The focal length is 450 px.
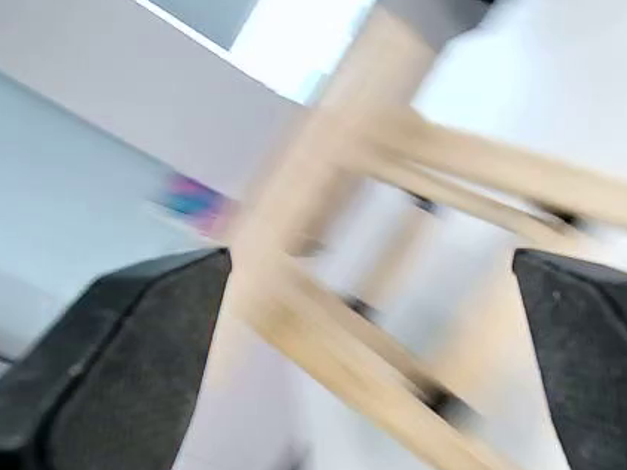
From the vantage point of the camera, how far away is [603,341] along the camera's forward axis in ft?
0.206

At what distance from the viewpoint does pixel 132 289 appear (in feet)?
0.232

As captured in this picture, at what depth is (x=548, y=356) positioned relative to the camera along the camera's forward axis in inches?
3.22

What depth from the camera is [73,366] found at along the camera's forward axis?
5.8 centimetres

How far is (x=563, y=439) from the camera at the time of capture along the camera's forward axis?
0.251ft

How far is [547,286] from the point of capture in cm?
8.2
